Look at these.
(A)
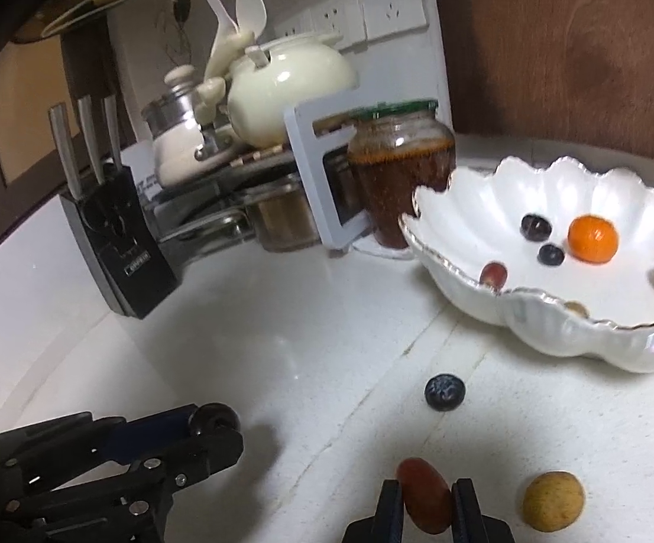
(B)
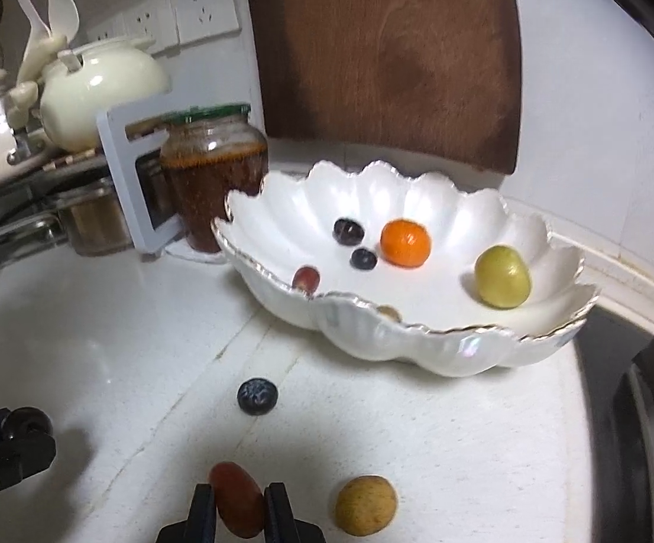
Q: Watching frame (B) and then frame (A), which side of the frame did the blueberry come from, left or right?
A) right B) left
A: B
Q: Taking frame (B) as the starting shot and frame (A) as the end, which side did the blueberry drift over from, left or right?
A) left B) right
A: A
